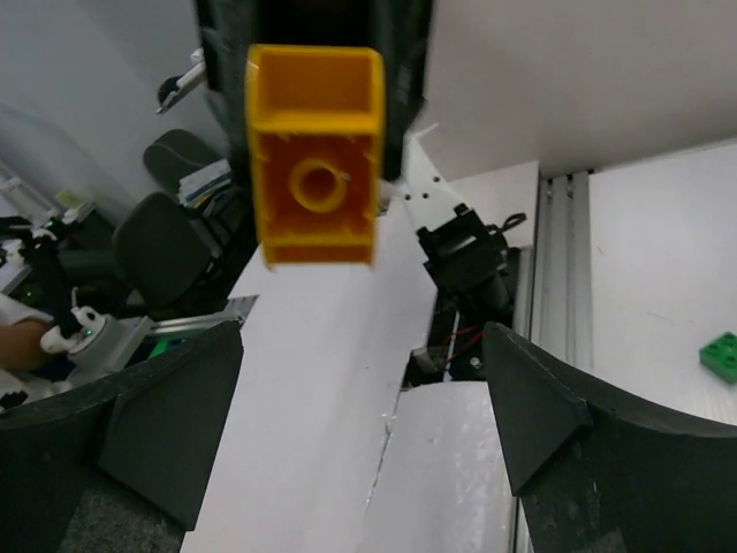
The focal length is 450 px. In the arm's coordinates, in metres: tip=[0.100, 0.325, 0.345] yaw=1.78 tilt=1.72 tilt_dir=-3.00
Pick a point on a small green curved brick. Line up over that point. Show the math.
Small green curved brick: pixel (717, 356)
Where the gripper would land: (360, 331)
Offset right in the picture ≈ 0.180 m
Offset up in the picture ≈ 0.149 m (as if seen from straight overhead; perspective puts the point's pixel below the landing spot)
Picture right, in the arm's axes = (cos(yaw), sin(yaw)) = (cos(1.78), sin(1.78)) = (-0.208, 0.978)
Picture up, in the arm's axes = (-sin(yaw), cos(yaw)) = (-0.978, -0.208)
Move = offset right × picture right + offset up × picture up = 0.180 × (-0.208, 0.978) + 0.149 × (-0.978, -0.208) = (-0.183, 0.145) m
Target = tip + move = (0.100, 0.325) + (-0.183, 0.145) = (-0.083, 0.470) m
Length of the move = √((-0.183)² + 0.145²) = 0.233 m
Lined up to begin with (within 0.02 m)? 0.233 ≥ 0.02, so no
